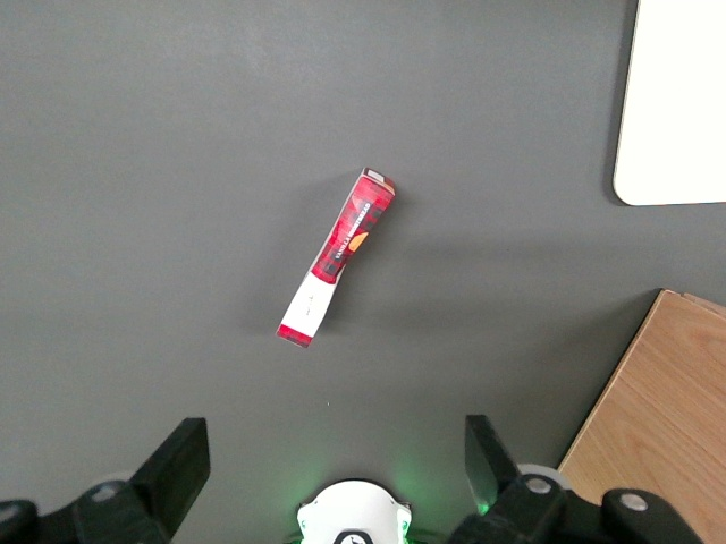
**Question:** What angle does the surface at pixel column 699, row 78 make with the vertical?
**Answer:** approximately 90 degrees

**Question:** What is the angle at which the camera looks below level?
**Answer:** approximately 72 degrees

